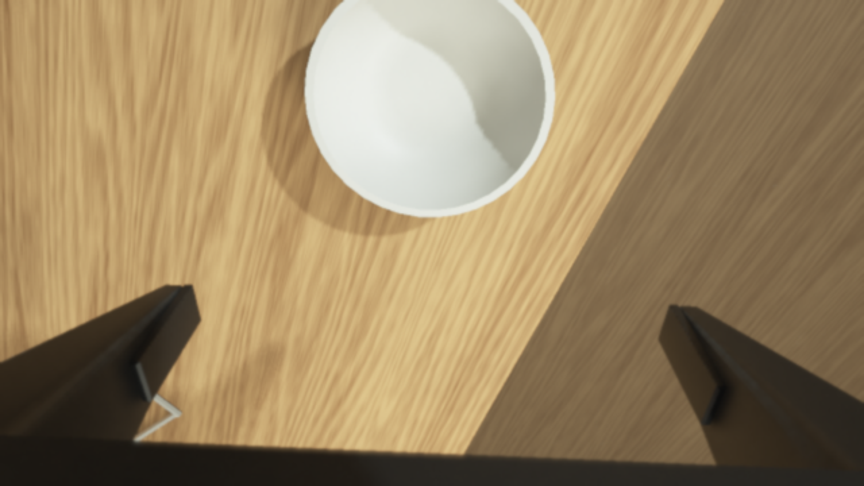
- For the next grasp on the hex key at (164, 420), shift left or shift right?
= left
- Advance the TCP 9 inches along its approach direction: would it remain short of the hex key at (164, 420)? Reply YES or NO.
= NO.
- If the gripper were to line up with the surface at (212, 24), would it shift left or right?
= left
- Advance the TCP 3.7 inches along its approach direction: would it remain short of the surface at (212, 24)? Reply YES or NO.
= YES.
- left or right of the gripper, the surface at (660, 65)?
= right
